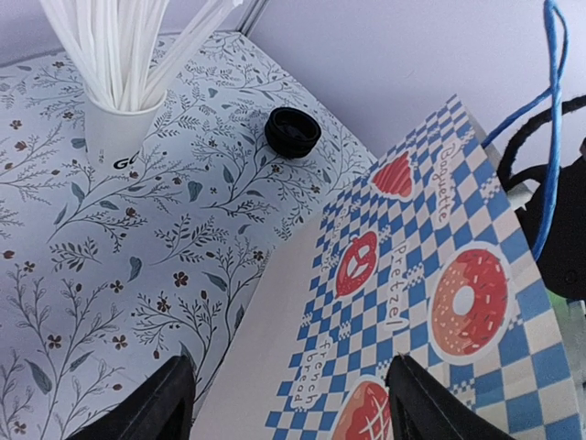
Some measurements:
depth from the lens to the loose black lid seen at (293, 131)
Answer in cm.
roughly 51.5 centimetres
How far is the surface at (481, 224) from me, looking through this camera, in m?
roughly 0.130 metres
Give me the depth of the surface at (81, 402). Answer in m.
roughly 0.190 metres
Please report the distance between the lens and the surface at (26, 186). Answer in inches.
roughly 9.9 inches
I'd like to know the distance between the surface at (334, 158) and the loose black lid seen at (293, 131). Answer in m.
roughly 0.119 metres
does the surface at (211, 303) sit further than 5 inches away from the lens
yes
